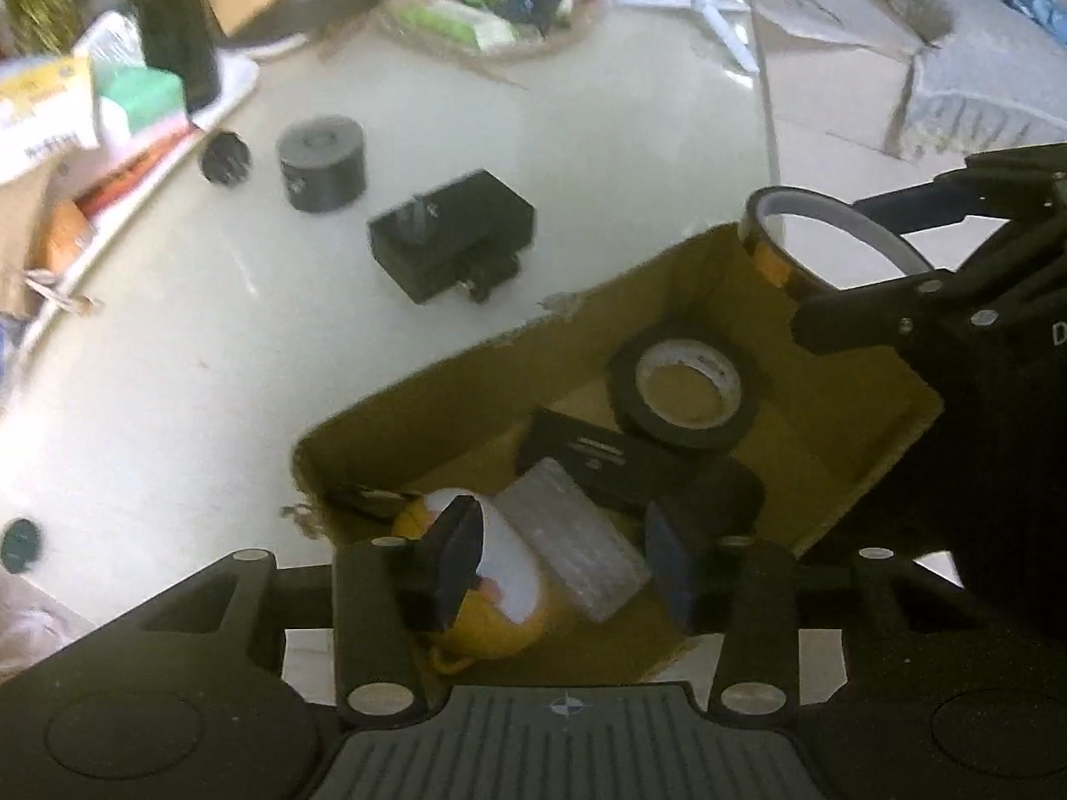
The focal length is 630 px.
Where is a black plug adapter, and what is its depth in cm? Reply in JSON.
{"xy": [449, 232], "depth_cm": 33.9}
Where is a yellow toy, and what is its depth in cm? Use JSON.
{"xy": [487, 600], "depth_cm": 20.5}
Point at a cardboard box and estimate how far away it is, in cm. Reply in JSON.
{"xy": [436, 388], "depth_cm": 23.4}
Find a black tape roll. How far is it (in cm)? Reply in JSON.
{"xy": [686, 388], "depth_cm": 31.3}
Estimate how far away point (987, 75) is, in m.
1.083
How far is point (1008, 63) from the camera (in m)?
1.049
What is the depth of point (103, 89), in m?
0.352
